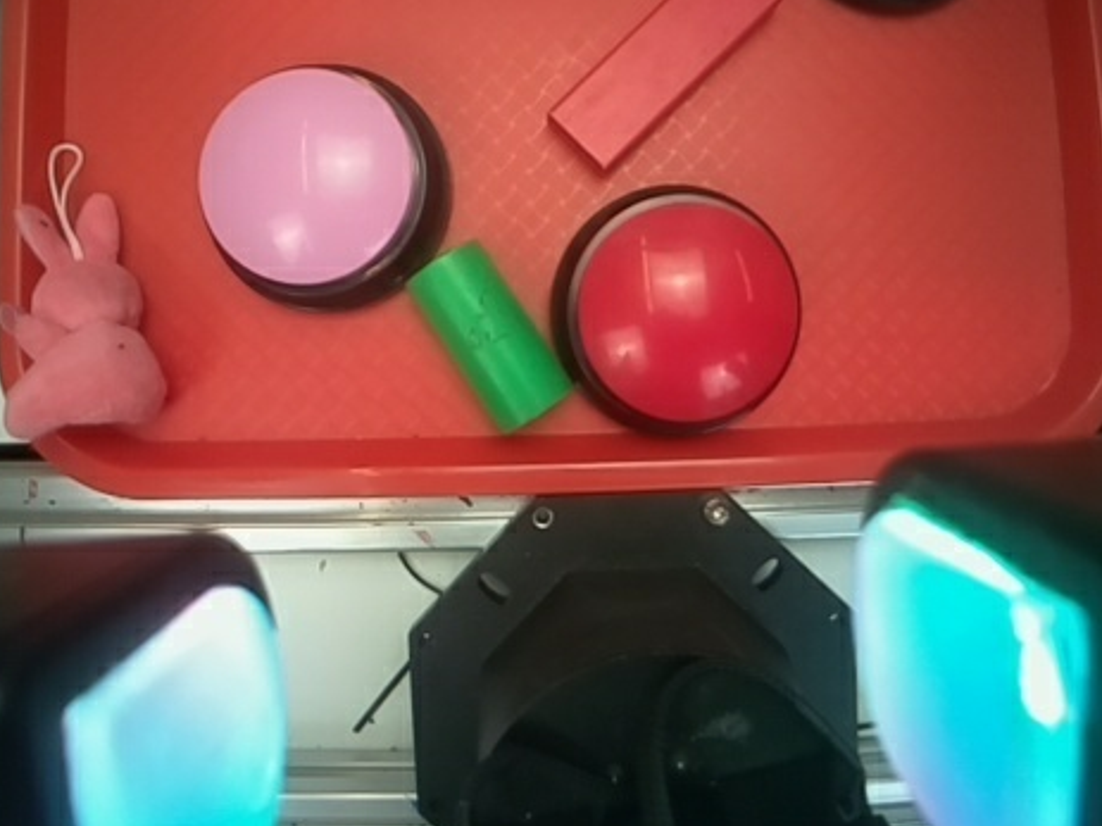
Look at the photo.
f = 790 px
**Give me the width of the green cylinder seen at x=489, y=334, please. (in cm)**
2.9 centimeters.

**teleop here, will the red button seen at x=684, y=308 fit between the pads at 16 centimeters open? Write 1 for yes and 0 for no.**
1

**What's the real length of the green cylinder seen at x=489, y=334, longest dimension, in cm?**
6.2 centimeters.

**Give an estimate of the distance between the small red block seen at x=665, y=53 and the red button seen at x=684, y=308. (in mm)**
93 millimeters.

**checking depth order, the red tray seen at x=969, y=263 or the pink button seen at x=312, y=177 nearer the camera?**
The pink button.

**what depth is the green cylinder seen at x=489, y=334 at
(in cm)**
26.0 centimeters.

